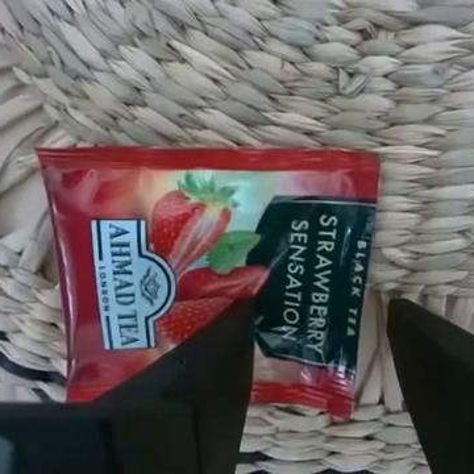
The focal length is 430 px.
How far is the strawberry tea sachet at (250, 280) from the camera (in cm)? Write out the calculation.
Physical span: about 6.8 cm
Endpoints: (62, 277), (365, 283)
Apparent span = sqrt((365 - 62)^2 + (283 - 277)^2) = 303 px
Depth = focal length * physical span / apparent span = 430 * 6.8 / 303 = 9.7 cm
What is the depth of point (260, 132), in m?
0.092
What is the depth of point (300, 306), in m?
0.094
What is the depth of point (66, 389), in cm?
10.7
